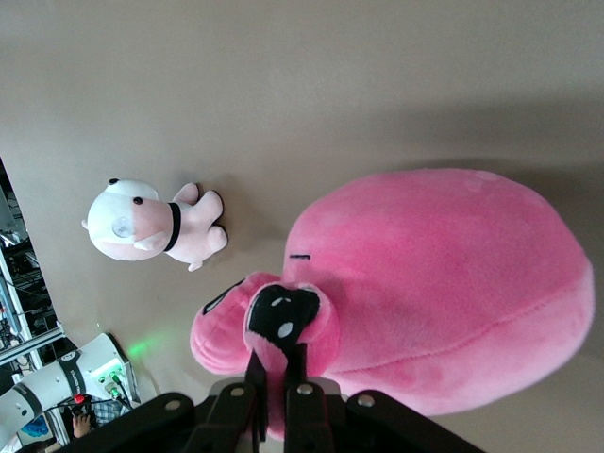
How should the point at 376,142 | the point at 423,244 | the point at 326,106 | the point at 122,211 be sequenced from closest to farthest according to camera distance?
the point at 423,244
the point at 376,142
the point at 326,106
the point at 122,211

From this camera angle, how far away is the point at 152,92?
593 mm

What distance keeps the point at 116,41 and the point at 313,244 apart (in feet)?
2.061

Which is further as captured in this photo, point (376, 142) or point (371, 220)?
point (376, 142)

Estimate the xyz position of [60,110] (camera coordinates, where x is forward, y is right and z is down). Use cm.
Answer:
(87.7, -59.0, -28.4)

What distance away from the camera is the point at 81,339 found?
1433 mm

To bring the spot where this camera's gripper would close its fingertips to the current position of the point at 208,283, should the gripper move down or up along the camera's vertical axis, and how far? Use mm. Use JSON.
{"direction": "down", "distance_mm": 40}

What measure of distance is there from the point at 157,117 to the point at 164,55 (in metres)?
0.103

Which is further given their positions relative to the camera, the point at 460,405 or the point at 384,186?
the point at 384,186

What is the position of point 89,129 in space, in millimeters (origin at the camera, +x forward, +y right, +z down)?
(799, -475, -217)

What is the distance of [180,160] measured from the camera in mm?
596

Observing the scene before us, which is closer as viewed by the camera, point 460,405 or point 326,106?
point 460,405

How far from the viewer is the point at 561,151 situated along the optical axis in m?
0.269

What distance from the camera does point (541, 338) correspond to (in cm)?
16.7

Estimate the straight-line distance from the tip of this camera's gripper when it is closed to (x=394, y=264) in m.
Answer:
0.069

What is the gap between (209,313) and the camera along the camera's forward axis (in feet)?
0.529

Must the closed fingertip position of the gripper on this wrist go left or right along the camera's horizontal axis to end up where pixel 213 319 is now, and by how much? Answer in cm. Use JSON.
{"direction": "left", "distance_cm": 2.9}

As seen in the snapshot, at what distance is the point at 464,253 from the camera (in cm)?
17.3

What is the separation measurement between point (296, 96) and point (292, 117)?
0.080 ft

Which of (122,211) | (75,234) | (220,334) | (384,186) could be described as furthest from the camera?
(75,234)

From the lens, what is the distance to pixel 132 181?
47.7cm

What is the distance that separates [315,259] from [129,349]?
1076mm

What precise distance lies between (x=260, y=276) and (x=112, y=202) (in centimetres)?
35.9

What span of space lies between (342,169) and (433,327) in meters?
0.261

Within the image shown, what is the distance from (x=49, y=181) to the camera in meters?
1.094

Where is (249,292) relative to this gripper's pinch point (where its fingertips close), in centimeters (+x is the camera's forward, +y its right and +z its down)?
(0.6, -1.5, -3.0)

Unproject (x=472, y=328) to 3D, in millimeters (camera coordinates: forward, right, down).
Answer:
(162, 75, 45)
